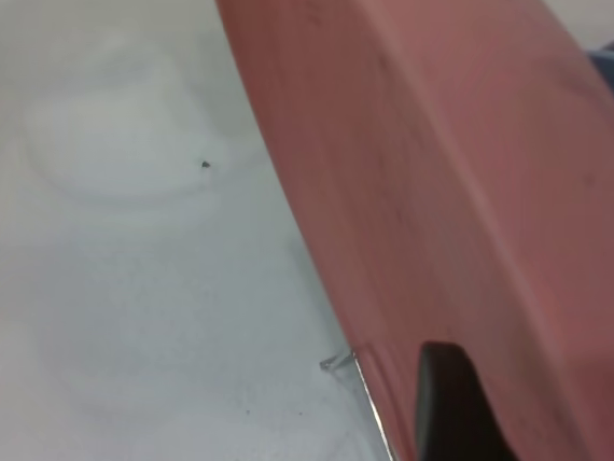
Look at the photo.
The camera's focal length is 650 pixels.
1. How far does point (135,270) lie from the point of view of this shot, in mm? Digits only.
355
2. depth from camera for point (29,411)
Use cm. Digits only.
32.7
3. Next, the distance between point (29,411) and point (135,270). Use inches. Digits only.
3.4
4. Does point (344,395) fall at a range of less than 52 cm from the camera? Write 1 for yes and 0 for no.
1
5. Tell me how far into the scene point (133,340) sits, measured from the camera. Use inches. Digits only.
13.4
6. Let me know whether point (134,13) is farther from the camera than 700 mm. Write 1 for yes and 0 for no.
0
